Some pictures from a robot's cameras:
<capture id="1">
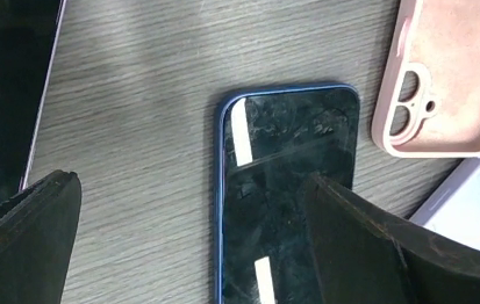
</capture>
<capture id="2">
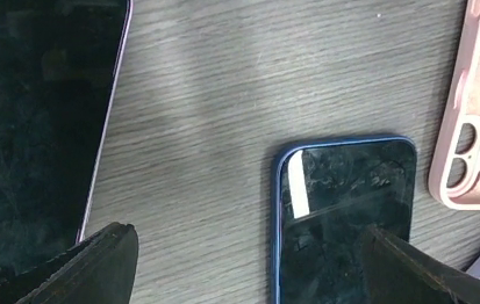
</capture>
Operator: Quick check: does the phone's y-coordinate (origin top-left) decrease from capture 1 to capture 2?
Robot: no
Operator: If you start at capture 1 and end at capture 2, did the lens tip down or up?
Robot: up
